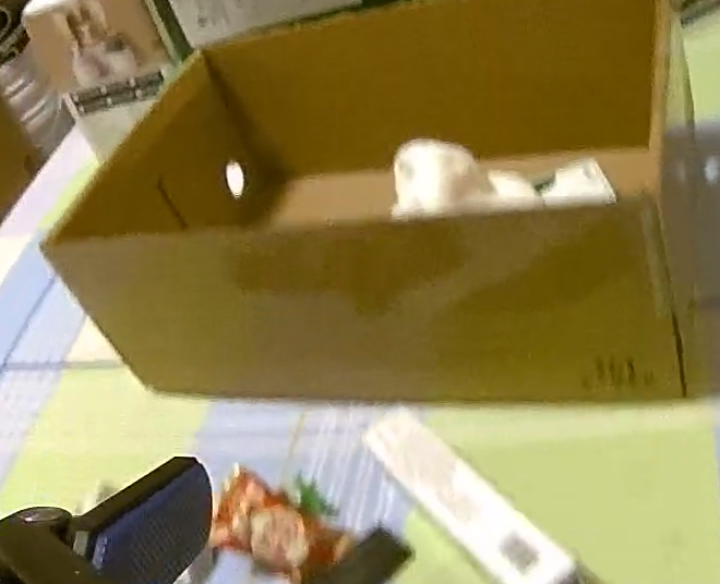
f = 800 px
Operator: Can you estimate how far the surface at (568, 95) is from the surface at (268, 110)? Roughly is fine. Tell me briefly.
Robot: About 222 mm.
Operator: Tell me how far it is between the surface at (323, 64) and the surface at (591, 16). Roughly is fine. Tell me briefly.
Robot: ~188 mm
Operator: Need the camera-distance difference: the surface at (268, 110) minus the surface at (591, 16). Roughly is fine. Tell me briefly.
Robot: Around 137 mm deeper.
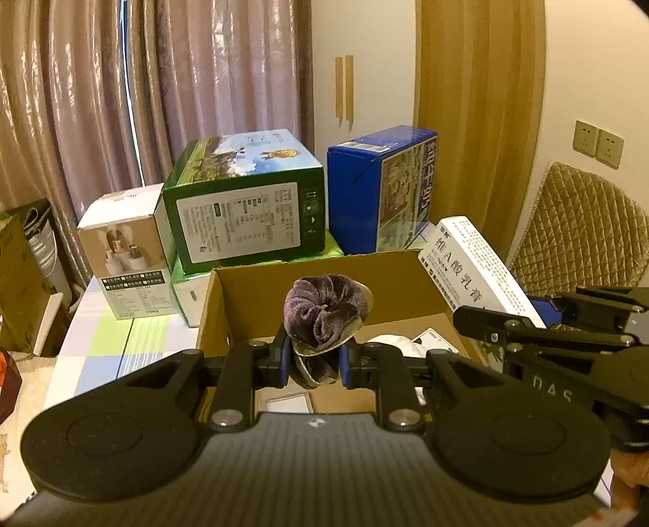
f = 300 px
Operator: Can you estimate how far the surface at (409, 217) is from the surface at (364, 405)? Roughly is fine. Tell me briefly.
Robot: About 364 mm.
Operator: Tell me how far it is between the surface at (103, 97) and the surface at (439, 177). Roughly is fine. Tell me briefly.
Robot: ~1358 mm
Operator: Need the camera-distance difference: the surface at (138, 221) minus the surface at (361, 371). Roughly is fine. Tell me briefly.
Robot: Around 261 mm deeper.
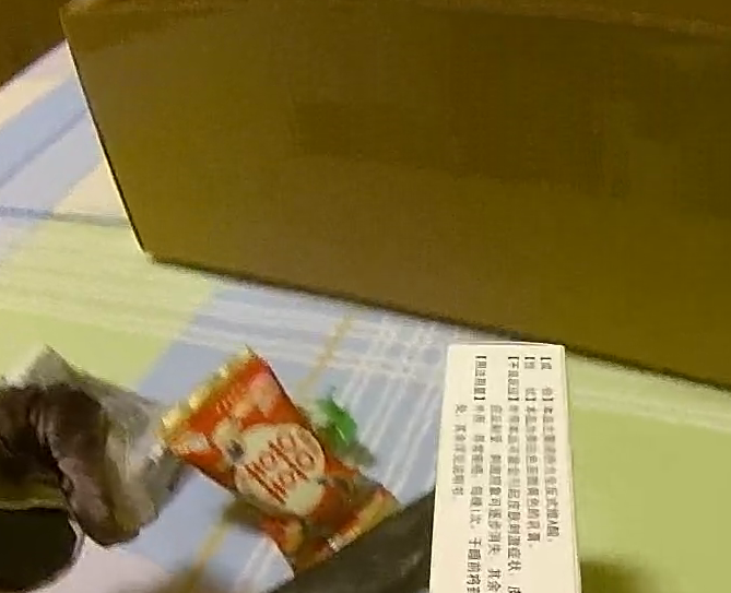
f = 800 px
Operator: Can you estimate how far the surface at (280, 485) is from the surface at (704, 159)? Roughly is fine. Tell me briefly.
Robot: About 156 mm.
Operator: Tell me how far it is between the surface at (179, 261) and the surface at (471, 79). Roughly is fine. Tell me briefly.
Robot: ~191 mm
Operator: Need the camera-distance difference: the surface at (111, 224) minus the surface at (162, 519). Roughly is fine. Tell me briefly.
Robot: Around 165 mm deeper.
